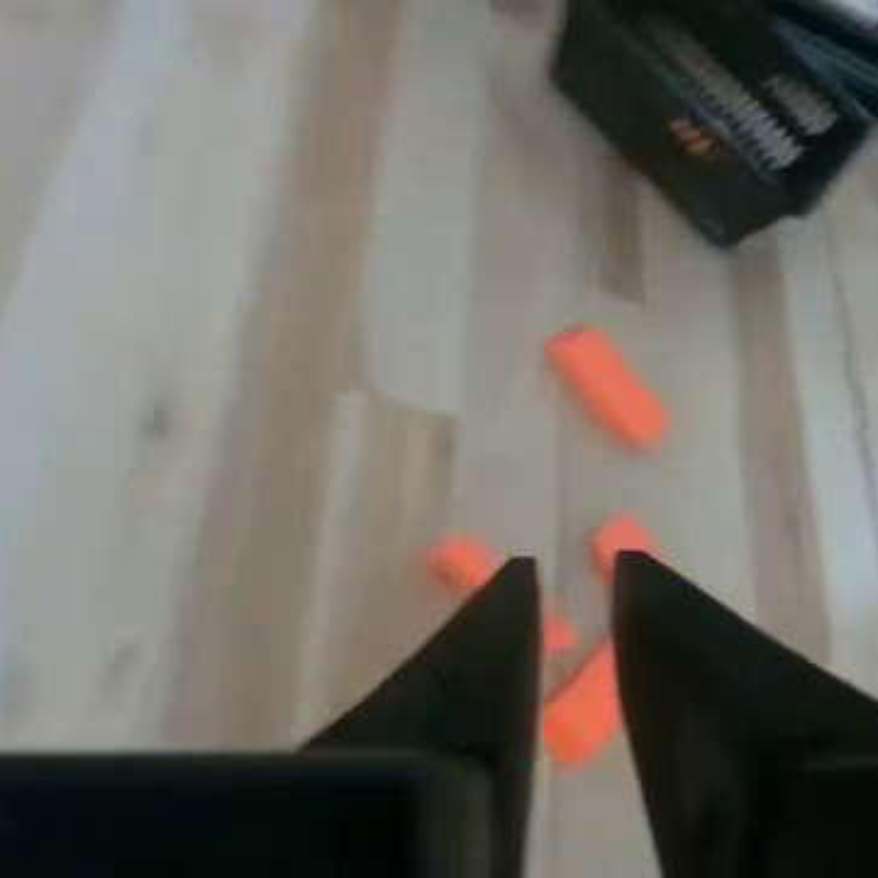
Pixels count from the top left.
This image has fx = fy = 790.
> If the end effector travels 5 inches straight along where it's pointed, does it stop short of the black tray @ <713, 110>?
yes
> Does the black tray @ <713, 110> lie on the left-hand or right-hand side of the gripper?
right
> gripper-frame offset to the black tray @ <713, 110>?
3.2 inches right, then 3.0 inches up, then 11.7 inches forward
